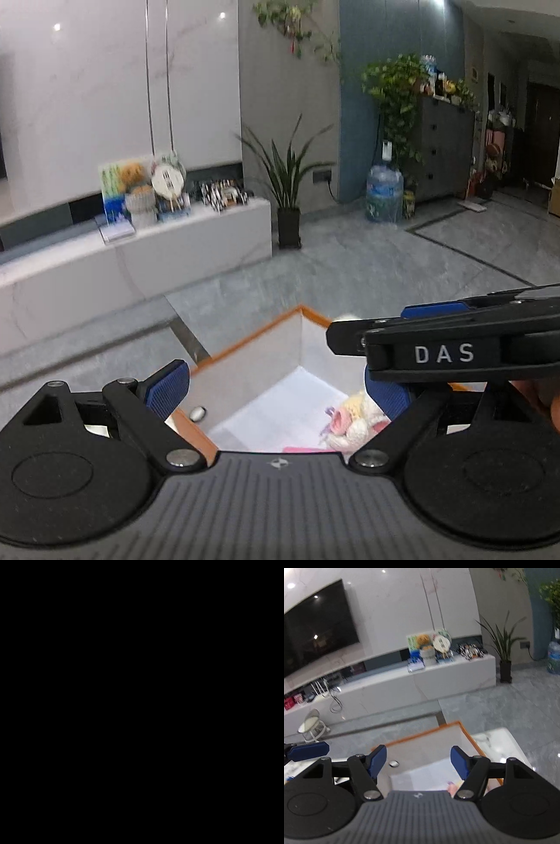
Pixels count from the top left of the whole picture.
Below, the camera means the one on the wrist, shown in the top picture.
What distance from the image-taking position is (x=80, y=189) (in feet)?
4.06

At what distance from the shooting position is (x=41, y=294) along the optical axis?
1.06m

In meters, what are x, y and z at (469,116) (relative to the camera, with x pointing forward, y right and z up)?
(2.402, 1.827, 1.586)

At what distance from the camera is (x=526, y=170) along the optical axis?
394.3cm

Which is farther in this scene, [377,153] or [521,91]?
[521,91]

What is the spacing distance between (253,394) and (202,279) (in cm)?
118.7

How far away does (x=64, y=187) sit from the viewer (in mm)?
1180

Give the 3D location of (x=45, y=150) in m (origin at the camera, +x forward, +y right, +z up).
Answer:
(1.052, -1.035, 0.580)

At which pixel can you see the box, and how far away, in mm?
[245, 348], 365 mm

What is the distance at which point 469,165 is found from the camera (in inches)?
105.76

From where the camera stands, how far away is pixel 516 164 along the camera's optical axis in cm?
377.0

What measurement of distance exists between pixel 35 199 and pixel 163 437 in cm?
154.9

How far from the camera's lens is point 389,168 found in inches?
81.08

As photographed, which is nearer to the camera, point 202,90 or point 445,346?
point 445,346

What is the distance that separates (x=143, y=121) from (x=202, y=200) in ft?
1.75

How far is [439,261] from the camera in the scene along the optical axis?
65.90 inches

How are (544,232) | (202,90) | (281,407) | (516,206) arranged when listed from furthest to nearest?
(516,206) > (544,232) > (202,90) > (281,407)

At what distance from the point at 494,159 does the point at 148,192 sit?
4.50 meters
